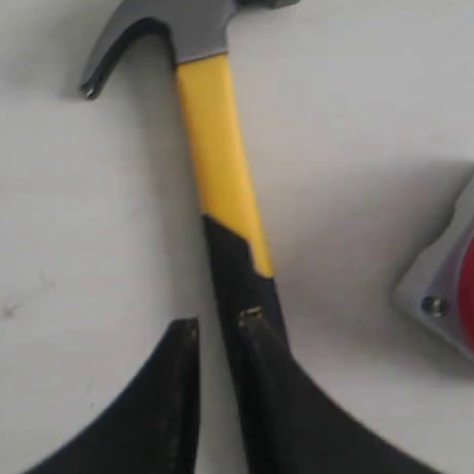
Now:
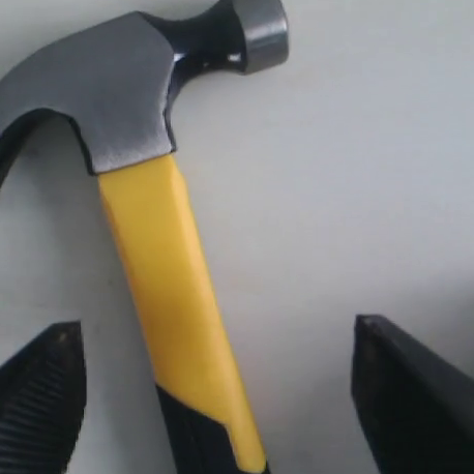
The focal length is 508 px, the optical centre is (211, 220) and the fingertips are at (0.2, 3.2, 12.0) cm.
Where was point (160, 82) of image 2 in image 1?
[223, 3]
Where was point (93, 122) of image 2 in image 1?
[180, 26]
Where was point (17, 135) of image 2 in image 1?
[128, 38]
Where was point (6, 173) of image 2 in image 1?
[114, 68]
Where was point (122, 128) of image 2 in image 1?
[197, 33]
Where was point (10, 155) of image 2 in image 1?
[121, 53]
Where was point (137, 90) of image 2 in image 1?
[208, 8]
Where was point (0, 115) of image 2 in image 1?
[121, 21]
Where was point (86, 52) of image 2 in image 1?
out of view
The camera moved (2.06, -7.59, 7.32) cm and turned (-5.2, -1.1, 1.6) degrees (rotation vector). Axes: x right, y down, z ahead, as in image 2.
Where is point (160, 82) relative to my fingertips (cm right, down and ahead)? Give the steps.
Match in image 1: (223, 3)
Lens distortion: small
Without the rotation = (223, 3) rotated by (5.2, 1.1, -1.6) degrees = (227, -54)
Disparity in y = -54 − 82 = -136 px
Pixels from centre = -54 − 220 = -274 px
Depth = (focal length × move down − pixels from centre × move ahead) ÷ disparity = (508 × (-7.59) − (-274) × 7.32) ÷ (-136) = (-3855.72 − (-2005.68)) ÷ (-136) = -1850.04 ÷ (-136) = 13.6 cm
Right of the camera = (x − centre x) × depth ÷ focal length = (160 − 211) × 13.6 ÷ 508 = -1.4 cm
Down from the camera = (y − centre y) × depth ÷ focal length = (82 − 220) × 13.6 ÷ 508 = -3.7 cm
From the fingertips = (right, down, depth) − fingertips = (-1.4, -3.7, 13.6) − (0.2, 3.2, 12.0) = (-1.6, -6.9, 1.6) cm
If I closed now, would that point be between the fingertips? no
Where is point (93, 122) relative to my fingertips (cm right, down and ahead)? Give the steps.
Match in image 1: (180, 26)
Lens distortion: small
Without the rotation = (180, 26) rotated by (5.2, 1.1, -1.6) degrees = (182, -28)
Disparity in y = -28 − 122 = -150 px
Pixels from centre = -28 − 220 = -248 px
Depth = (focal length × move down − pixels from centre × move ahead) ÷ disparity = (508 × (-7.59) − (-248) × 7.32) ÷ (-150) = (-3855.72 − (-1815.36)) ÷ (-150) = -2040.36 ÷ (-150) = 13.6 cm
Right of the camera = (x − centre x) × depth ÷ focal length = (93 − 211) × 13.6 ÷ 508 = -3.2 cm
Down from the camera = (y − centre y) × depth ÷ focal length = (122 − 220) × 13.6 ÷ 508 = -2.6 cm
From the fingertips = (right, down, depth) − fingertips = (-3.2, -2.6, 13.6) − (0.2, 3.2, 12.0) = (-3.4, -5.8, 1.6) cm
If I closed now, would that point be between the fingertips? no
